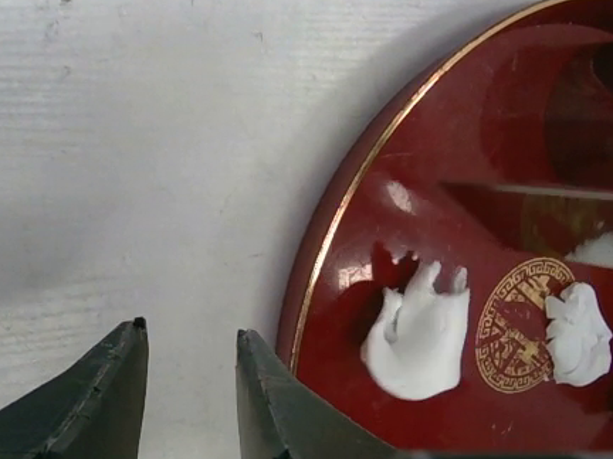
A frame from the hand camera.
the spot at pixel (x=280, y=387) camera range	10.1 centimetres.
the spot at pixel (x=274, y=299) camera range	24.2 centimetres.
the spot at pixel (x=118, y=370) camera range	10.5 centimetres.
the spot at pixel (x=571, y=383) camera range	33.7 centimetres.
the spot at pixel (x=246, y=370) camera range	11.9 centimetres.
